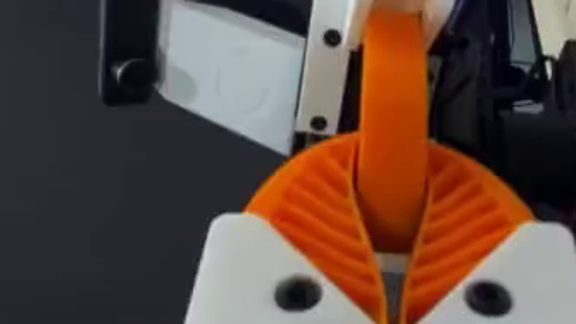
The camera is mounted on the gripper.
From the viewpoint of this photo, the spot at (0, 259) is 8 feet away.
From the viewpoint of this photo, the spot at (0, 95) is 9 feet away.
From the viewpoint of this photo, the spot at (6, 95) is 9 feet away.
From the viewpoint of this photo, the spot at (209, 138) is 9 feet away.
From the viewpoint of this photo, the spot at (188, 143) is 9 feet away.
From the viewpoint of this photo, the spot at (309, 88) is 1 foot away.
